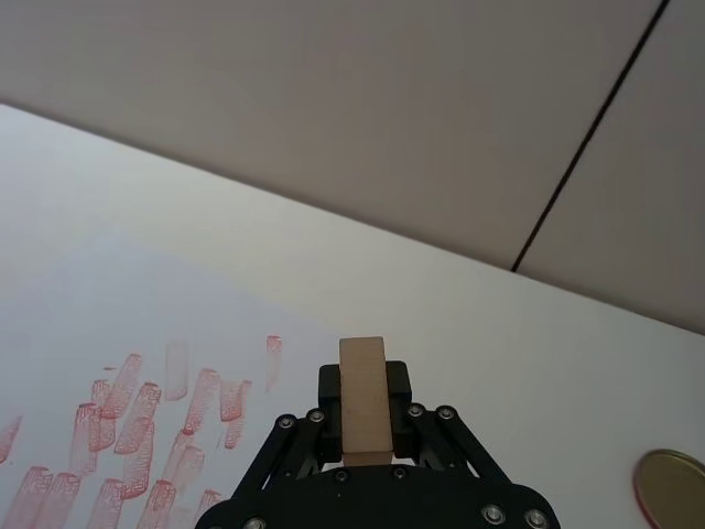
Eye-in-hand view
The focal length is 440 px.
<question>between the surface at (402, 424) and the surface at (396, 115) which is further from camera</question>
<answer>the surface at (396, 115)</answer>
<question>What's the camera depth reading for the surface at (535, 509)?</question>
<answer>104 millimeters</answer>
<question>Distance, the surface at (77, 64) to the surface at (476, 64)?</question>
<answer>349 millimeters</answer>
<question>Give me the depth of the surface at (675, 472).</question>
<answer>270 millimeters</answer>
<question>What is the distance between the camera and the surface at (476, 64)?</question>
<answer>280 millimeters</answer>
